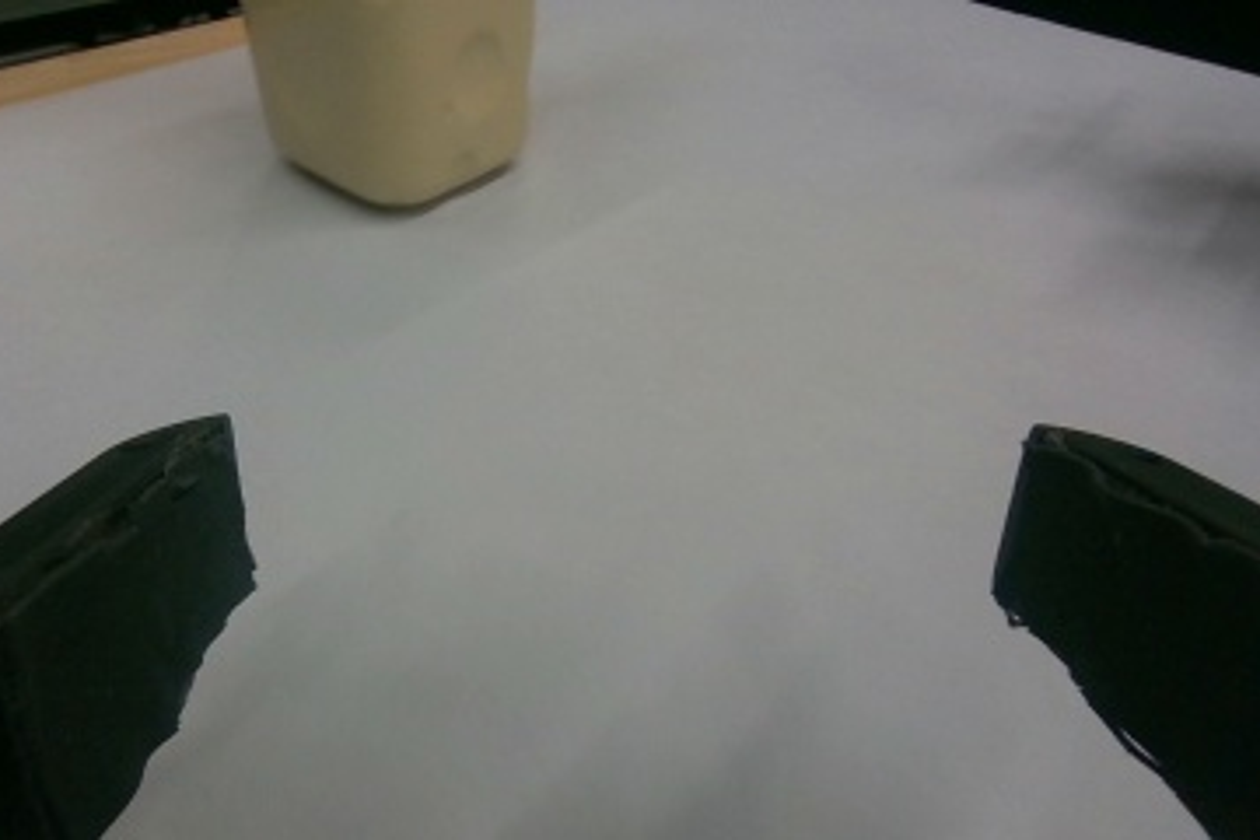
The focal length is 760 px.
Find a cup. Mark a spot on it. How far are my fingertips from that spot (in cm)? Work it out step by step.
Where the fingertips would meet: at (614, 471), depth ≈ 11.4 cm
Cup: at (393, 89), depth ≈ 24.4 cm
Forward = object depth - fingertip depth = 24.4 - 11.4 = 13.0 cm
Right of the fingertips ≈ -6.0 cm
Down from the fingertips ≈ -11.5 cm
Total distance = sqrt(forward^2 + right^2 + down^2) = sqrt(13.0^2 + (-6.0)^2 + (-11.5)^2) = 18.4 cm
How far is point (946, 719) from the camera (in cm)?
16.0
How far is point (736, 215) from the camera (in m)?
0.301
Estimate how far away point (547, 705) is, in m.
0.157
